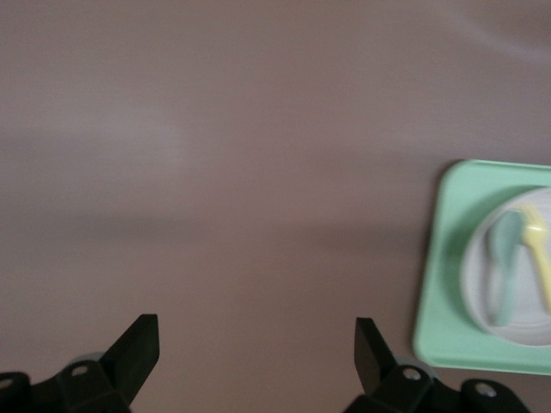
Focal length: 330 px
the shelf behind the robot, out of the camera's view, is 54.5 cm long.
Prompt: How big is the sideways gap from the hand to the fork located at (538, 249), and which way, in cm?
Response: Right 31.6 centimetres

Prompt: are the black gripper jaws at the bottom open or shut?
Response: open, spread apart

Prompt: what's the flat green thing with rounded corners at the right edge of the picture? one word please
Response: tray

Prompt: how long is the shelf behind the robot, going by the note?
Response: 54.5 cm long

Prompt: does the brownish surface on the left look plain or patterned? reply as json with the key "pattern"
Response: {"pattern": "plain"}

